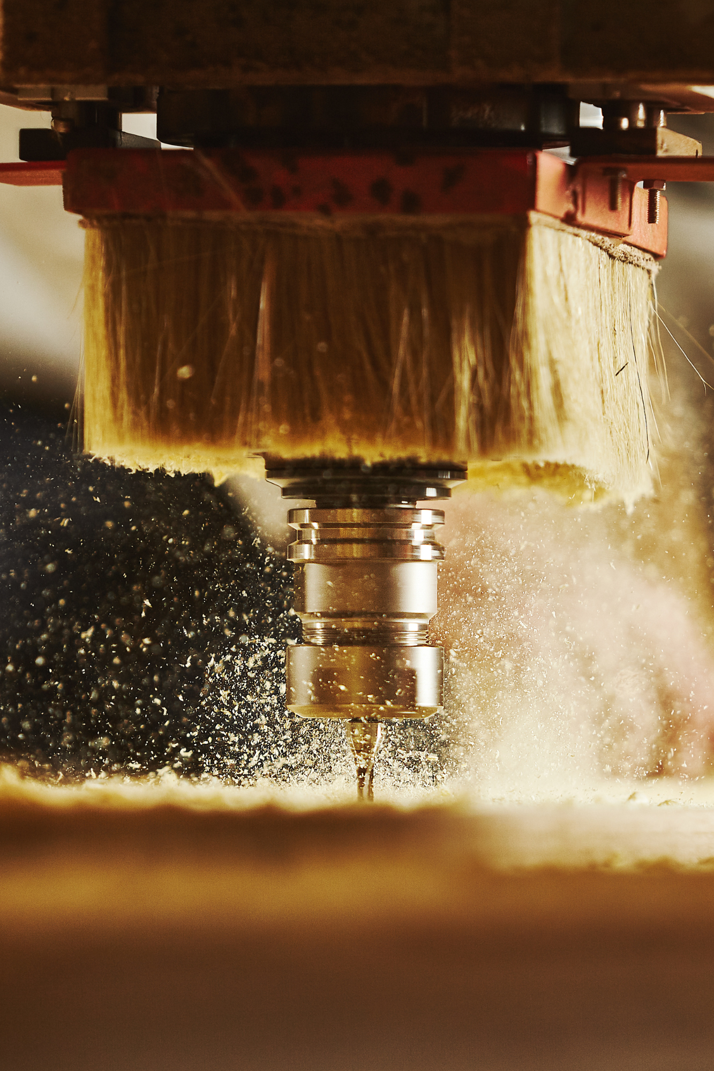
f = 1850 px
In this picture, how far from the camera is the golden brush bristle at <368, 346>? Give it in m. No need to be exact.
Around 0.58 meters

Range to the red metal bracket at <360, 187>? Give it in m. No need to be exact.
Around 0.55 meters

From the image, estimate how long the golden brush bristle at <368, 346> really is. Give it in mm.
Around 177 millimeters

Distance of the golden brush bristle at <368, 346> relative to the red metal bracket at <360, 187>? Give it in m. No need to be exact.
Around 0.05 meters

